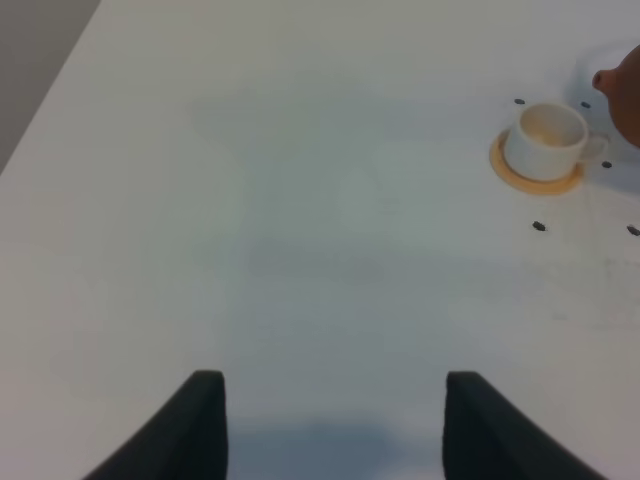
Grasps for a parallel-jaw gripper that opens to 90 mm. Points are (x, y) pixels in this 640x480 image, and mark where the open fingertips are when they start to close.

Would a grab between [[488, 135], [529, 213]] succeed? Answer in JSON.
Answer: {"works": false, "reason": "slips"}

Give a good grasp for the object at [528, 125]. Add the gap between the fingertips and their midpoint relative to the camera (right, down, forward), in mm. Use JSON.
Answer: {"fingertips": [[490, 142], [586, 147]], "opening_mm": 71, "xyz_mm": [160, -74, 459]}

